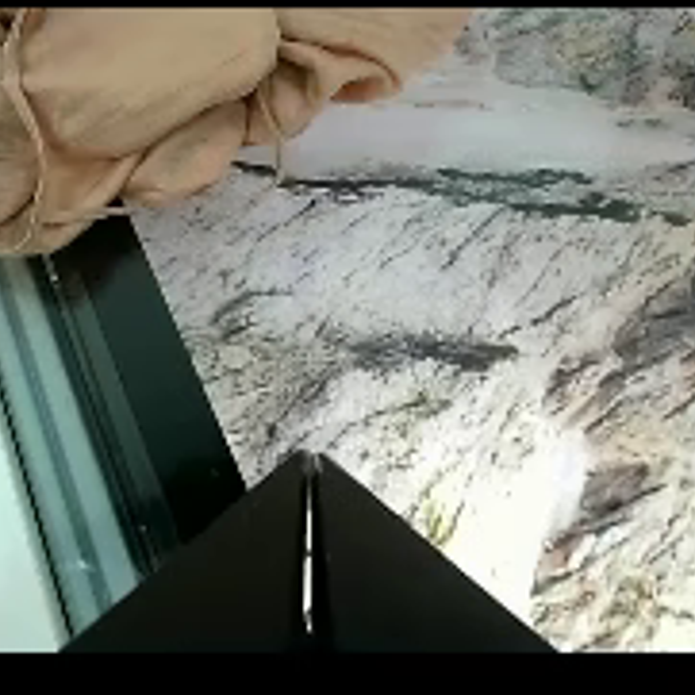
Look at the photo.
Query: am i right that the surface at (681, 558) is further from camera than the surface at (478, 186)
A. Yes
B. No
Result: B
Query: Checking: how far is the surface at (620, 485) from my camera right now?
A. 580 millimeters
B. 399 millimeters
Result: B
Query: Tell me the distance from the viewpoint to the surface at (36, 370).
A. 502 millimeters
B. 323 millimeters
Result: A
